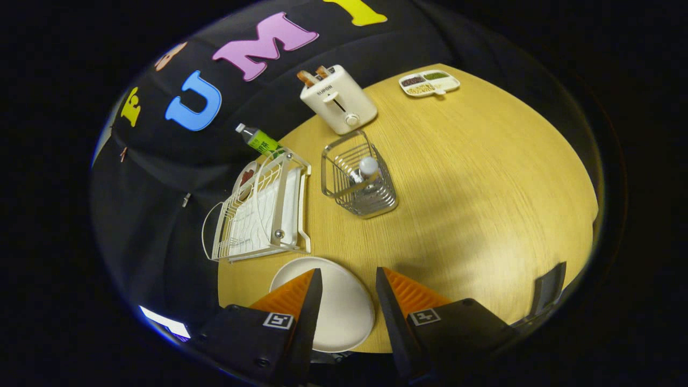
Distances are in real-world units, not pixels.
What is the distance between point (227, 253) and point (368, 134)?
615 millimetres

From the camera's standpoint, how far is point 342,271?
22.6cm

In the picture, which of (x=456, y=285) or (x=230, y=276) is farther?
(x=230, y=276)

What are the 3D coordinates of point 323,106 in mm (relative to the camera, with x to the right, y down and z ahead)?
(-52, -227, 319)

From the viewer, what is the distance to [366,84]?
0.55 meters

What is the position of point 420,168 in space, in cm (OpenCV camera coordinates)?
(10.9, -5.6, 24.8)

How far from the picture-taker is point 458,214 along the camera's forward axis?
187mm

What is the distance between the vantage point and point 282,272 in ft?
0.89

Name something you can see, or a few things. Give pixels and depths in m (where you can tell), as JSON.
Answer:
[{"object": "small divided tray", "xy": [429, 82], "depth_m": 0.308}, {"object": "bottle", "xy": [259, 140], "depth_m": 0.437}, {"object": "white toaster", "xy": [338, 99], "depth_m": 0.305}, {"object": "wooden table", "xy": [484, 188], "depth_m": 0.178}, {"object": "wire basket", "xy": [359, 179]}, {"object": "white dish rack", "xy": [266, 212], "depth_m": 0.435}]

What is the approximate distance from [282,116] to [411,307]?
2.589 ft

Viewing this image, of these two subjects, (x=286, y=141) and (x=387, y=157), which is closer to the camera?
(x=387, y=157)

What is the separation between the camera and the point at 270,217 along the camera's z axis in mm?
412

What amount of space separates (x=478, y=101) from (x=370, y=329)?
49.5 centimetres

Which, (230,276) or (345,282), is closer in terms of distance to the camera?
(345,282)

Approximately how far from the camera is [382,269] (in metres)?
0.14

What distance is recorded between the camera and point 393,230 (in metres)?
0.23

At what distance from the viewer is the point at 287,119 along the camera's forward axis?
2.099 ft

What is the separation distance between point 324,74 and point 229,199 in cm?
55.5
